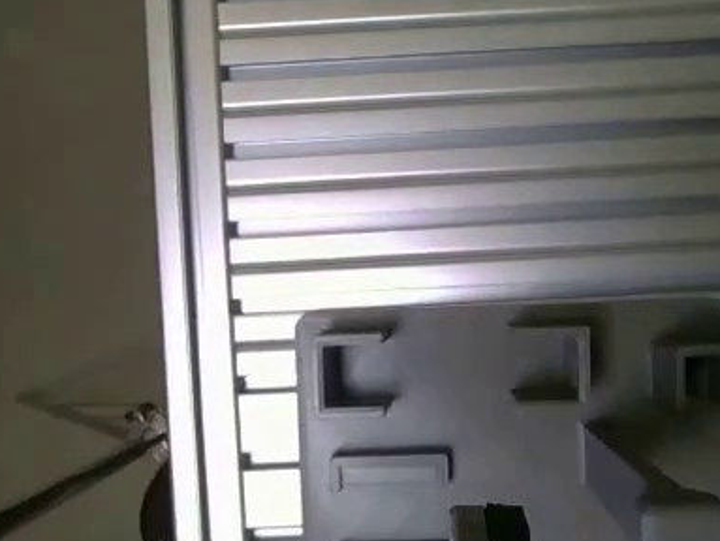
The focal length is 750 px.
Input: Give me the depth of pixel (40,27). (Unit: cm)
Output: Approx. 124.3 centimeters.
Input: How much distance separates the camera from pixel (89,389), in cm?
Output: Approx. 122.4 centimeters.
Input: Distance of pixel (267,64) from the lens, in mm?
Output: Approx. 391 millimeters.
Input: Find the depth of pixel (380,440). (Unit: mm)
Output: Approx. 370 millimeters.
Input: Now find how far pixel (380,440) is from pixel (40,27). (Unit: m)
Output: Approx. 1.119 meters.
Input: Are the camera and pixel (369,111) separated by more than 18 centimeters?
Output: Yes.
